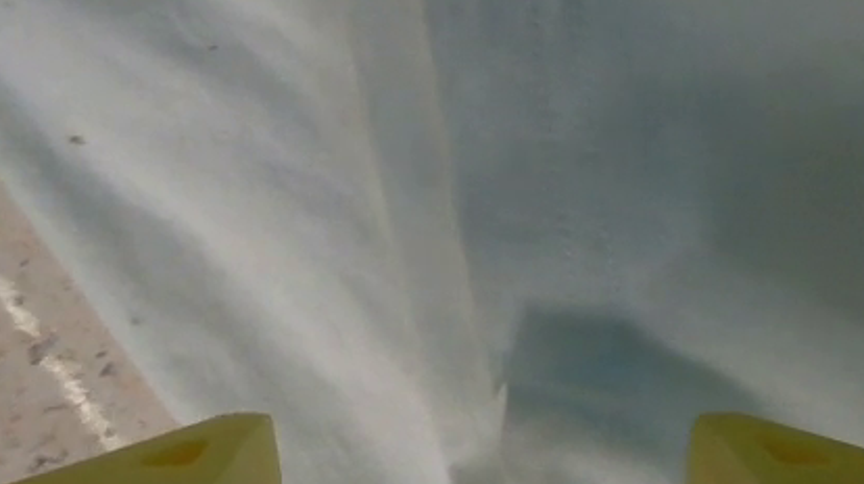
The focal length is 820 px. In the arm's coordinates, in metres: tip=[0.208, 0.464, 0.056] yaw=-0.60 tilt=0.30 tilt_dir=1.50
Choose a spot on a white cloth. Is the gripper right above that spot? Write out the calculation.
White cloth: pixel (518, 19)
Going straight down, the gripper lands at: (518, 312)
Gap right in the image ≈ 0.000 m
Gap up in the image ≈ 0.047 m
Image right, in the arm's axes = (cos(yaw), sin(yaw)) = (cos(-0.60), sin(-0.60)) = (0.825, -0.565)
Image up, in the arm's axes = (-sin(yaw), cos(yaw)) = (0.565, 0.825)
Move = gap right · image right + gap up · image up = 0.000 · (0.825, -0.565) + 0.047 · (0.565, 0.825) = (0.027, 0.039) m
New position = tip + move = (0.208, 0.464) + (0.027, 0.039) = (0.235, 0.503) m
Distance to move = √(0.027² + 0.039²) = 0.047 m
Lined up (within 0.02 m)? 0.047 ≥ 0.02, so no
